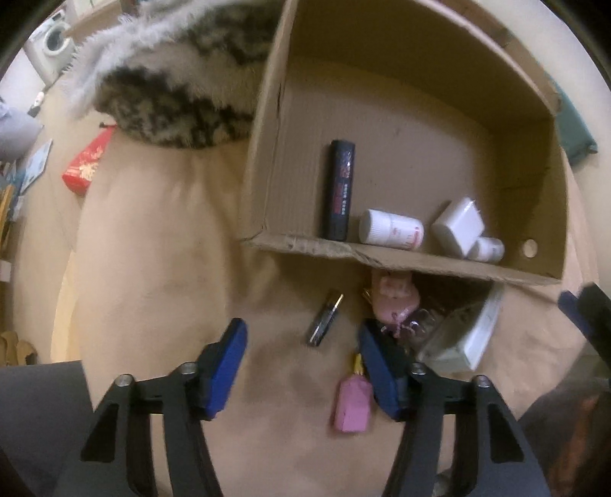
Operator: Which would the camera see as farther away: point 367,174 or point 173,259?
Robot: point 367,174
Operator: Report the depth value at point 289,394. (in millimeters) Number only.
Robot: 149
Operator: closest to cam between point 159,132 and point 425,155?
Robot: point 159,132
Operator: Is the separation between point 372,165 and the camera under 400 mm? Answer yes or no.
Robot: Yes.
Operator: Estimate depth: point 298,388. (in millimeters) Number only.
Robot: 151
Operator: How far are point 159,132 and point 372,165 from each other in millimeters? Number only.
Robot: 192
